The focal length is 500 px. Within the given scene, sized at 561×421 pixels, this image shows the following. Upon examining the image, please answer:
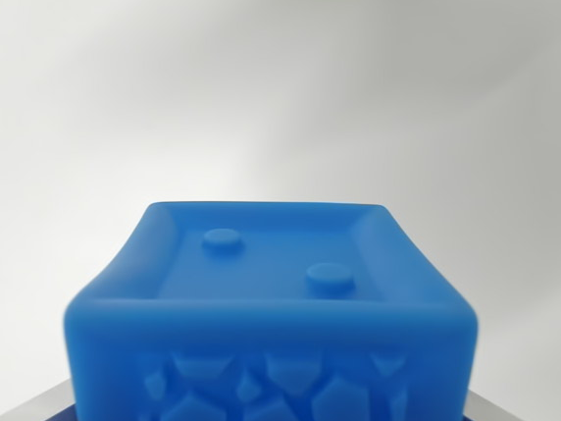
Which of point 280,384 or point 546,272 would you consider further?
point 546,272

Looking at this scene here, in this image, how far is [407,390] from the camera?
0.237 ft

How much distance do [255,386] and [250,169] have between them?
0.178 metres

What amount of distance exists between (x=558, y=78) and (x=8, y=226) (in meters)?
0.273

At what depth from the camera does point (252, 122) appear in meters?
0.236

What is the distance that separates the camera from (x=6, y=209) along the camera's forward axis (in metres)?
0.247

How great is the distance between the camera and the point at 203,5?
0.726 feet

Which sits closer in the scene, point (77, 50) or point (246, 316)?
point (246, 316)

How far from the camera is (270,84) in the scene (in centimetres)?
23.1

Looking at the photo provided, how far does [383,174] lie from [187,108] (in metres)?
0.099

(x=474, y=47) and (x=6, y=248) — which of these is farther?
(x=6, y=248)

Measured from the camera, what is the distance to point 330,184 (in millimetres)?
245

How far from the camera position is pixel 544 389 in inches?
10.95

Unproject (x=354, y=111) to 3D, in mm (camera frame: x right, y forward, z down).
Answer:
(35, 235, -47)

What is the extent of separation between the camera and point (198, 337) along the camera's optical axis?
2.66 inches

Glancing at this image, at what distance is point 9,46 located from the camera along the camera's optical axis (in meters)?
0.226

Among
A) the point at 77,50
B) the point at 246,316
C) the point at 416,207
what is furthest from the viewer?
the point at 416,207

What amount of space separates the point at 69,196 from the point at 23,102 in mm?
48

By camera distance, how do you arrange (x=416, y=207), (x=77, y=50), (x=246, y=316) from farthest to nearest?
1. (x=416, y=207)
2. (x=77, y=50)
3. (x=246, y=316)

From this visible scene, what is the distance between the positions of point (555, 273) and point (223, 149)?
0.181 m

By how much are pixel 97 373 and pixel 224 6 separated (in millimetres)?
190

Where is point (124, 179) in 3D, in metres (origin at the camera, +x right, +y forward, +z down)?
(-0.077, 0.243, -0.015)

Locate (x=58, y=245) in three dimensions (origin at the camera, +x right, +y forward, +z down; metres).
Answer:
(-0.113, 0.253, 0.018)
